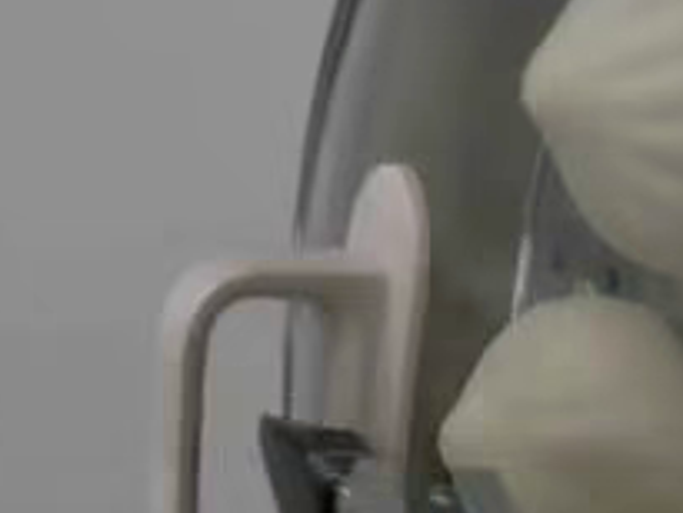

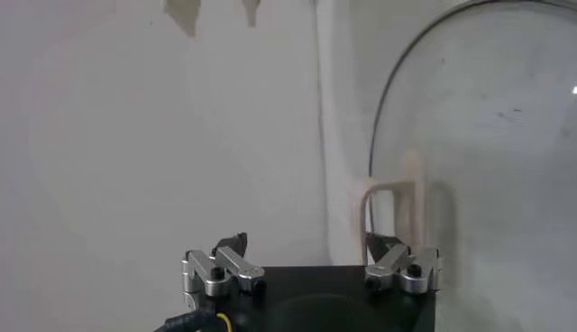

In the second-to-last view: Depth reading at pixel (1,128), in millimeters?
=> 526 millimetres
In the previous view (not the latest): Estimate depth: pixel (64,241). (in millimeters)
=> 540 millimetres
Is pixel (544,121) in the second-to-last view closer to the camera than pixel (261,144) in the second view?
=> yes
